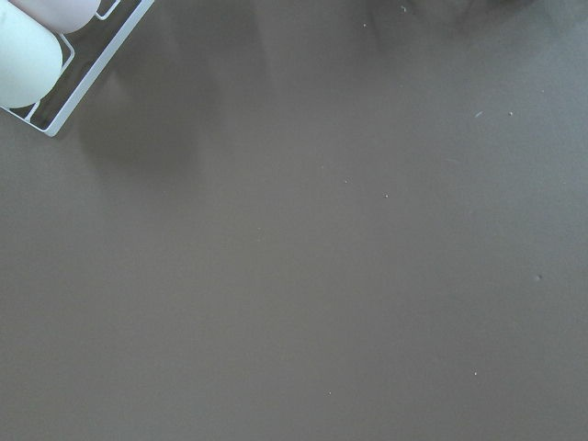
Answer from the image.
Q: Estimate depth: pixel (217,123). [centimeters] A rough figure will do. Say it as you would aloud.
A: Forty-two centimetres
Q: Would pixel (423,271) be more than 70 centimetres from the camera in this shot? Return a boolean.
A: False
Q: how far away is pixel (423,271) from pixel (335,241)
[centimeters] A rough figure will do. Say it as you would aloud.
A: Nine centimetres
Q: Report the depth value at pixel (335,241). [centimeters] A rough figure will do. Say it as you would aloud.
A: Forty centimetres
